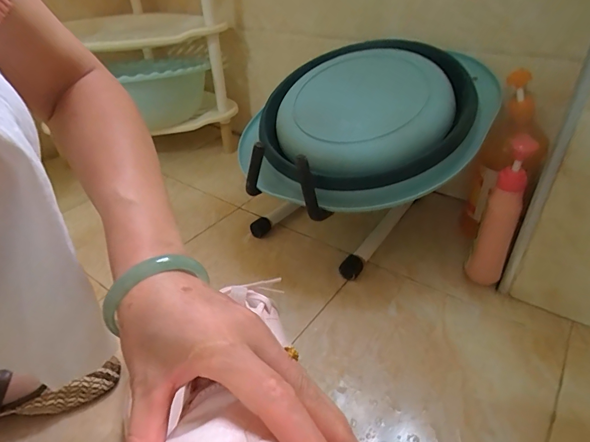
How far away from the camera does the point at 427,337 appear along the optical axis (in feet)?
1.682

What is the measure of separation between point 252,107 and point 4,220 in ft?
2.796

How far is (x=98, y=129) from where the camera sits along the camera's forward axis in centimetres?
28.9

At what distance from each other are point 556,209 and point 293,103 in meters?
0.402

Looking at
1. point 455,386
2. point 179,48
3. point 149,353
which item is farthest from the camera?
point 179,48

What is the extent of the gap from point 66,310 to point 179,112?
74.6cm

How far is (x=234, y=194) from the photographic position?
0.837 m

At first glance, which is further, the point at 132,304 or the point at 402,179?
the point at 402,179

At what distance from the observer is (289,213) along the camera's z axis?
29.88 inches

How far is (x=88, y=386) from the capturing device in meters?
0.455

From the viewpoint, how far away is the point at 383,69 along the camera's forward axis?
2.076 feet

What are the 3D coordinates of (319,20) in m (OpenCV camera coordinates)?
(0.052, -0.421, 0.795)

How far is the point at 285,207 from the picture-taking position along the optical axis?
0.764m

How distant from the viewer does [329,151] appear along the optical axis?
1.826 ft

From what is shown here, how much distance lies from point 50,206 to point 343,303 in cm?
42.5

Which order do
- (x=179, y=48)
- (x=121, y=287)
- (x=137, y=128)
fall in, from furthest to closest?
(x=179, y=48) → (x=137, y=128) → (x=121, y=287)

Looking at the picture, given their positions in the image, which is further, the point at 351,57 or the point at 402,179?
the point at 351,57

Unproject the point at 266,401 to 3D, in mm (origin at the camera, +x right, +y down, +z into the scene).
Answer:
(-13, 81, 170)

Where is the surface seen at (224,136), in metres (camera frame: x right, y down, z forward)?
(-0.187, -0.227, 1.009)

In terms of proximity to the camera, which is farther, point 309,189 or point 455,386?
point 309,189

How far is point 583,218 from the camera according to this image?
47.3 centimetres

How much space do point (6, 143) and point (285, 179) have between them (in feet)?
1.303

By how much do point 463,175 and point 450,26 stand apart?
12.36 inches
